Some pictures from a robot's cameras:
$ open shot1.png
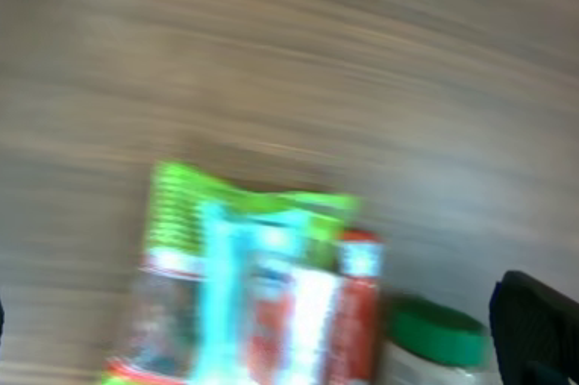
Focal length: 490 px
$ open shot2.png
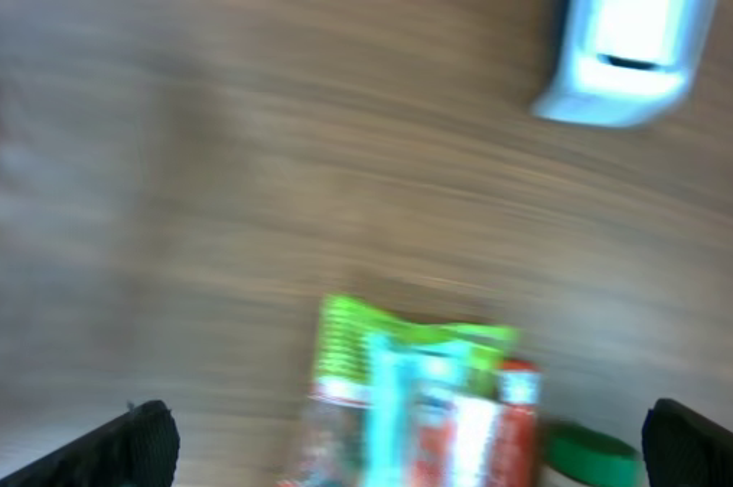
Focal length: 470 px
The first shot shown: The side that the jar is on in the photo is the right.
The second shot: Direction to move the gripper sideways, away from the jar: left.
